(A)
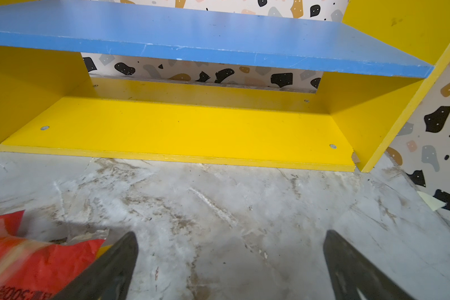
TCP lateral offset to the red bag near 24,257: left: 13 cm
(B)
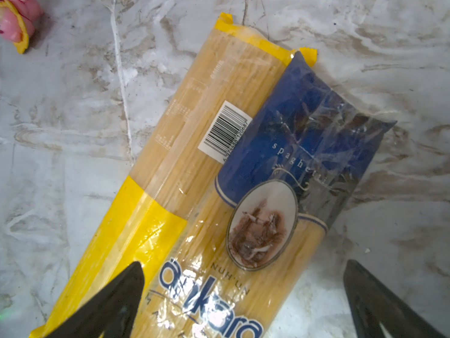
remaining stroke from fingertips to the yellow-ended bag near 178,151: 7 cm
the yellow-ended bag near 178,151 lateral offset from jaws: left: 5 cm
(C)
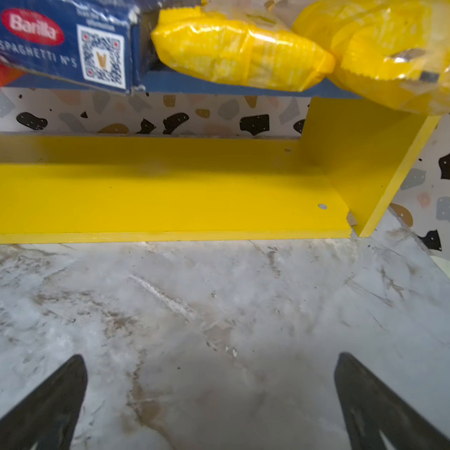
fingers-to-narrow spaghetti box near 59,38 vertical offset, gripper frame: up: 11 cm
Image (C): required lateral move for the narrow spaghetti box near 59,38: left
